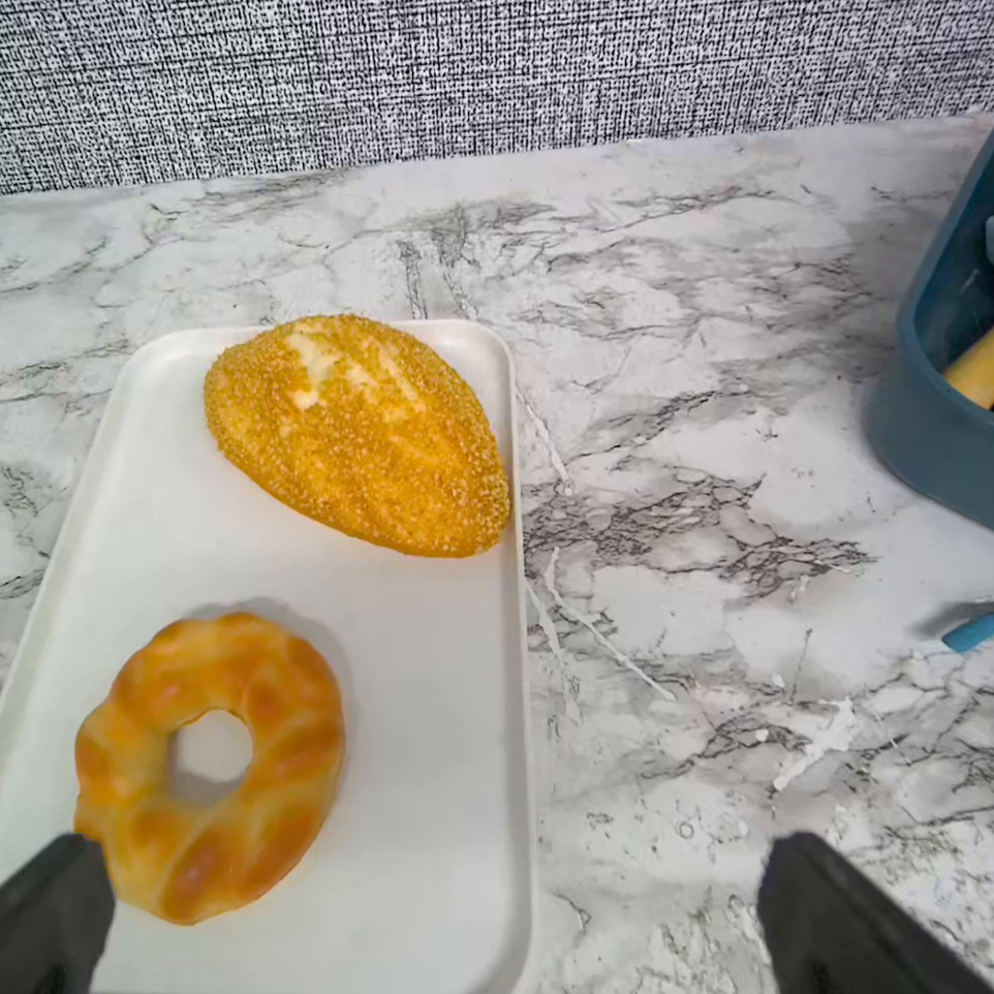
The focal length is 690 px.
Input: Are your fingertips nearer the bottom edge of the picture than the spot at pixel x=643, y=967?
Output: no
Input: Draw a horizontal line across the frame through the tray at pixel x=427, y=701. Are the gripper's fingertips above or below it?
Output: below
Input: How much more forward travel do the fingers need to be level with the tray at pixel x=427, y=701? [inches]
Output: 5.9
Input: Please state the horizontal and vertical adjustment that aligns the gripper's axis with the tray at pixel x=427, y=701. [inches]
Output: right: 0.1 / down: 4.7
